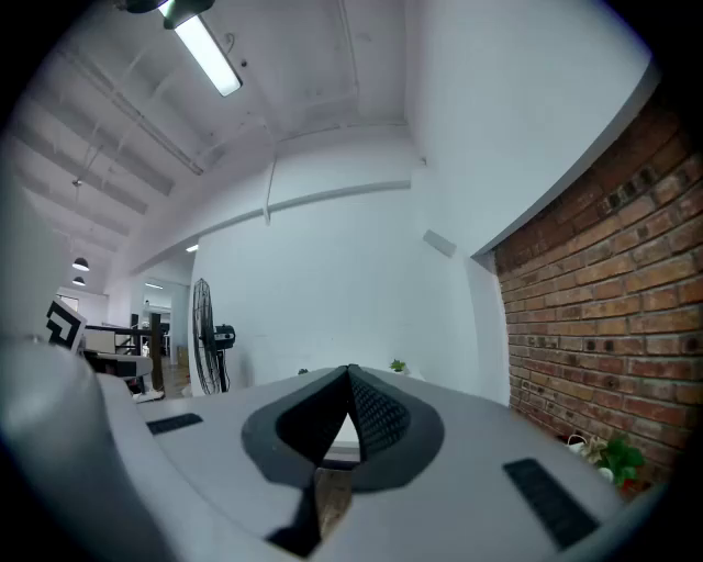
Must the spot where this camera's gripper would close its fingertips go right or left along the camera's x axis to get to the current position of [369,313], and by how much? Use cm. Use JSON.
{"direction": "right", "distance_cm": 12.3}

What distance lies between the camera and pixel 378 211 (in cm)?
115.8

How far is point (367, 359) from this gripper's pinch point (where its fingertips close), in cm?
93.0

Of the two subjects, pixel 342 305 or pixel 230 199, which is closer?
pixel 342 305

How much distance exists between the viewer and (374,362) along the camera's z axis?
930 mm

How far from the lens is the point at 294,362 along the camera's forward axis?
99.3cm

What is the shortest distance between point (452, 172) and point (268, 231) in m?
1.407

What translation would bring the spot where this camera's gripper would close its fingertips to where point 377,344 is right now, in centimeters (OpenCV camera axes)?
(16.6, 30.5, 84.6)

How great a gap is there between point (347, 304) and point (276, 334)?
53.4 centimetres

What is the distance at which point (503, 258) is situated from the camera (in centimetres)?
70.4

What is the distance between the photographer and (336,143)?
133.1cm

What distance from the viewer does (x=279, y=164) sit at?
1.380 m

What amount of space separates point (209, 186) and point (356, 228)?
2.076 m

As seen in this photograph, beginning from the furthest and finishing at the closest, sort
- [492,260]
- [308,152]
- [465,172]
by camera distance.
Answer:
[308,152] > [492,260] > [465,172]

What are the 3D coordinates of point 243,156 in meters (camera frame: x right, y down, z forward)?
(-1.345, -1.606, 1.558)

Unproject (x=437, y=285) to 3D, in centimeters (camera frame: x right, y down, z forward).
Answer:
(54.7, 1.0, 97.4)

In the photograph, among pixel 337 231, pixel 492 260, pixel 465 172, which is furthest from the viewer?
pixel 337 231

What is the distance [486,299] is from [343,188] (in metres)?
1.223

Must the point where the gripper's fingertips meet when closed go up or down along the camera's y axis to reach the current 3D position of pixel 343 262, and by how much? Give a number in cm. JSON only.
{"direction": "up", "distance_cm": 19.7}

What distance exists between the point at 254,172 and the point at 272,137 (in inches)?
21.40

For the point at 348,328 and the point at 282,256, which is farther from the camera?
the point at 282,256

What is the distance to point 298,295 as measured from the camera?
3.598 ft

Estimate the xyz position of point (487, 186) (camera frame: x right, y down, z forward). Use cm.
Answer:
(63.8, -46.1, 58.0)

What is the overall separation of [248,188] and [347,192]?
3.381ft

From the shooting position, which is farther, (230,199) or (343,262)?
(230,199)

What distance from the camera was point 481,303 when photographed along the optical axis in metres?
0.766

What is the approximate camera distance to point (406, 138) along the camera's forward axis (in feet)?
4.055
